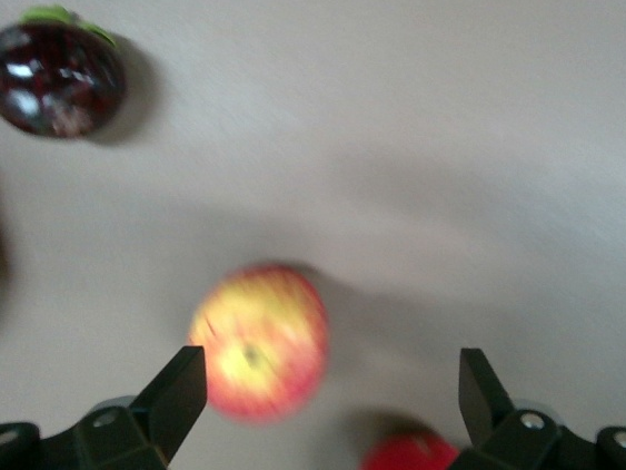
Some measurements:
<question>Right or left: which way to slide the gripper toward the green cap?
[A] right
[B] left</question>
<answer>B</answer>
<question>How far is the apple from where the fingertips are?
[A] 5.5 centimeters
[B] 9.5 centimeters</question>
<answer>A</answer>
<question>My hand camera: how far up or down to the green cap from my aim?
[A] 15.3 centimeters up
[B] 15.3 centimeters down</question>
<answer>A</answer>
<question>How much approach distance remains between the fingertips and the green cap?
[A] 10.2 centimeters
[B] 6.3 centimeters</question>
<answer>B</answer>
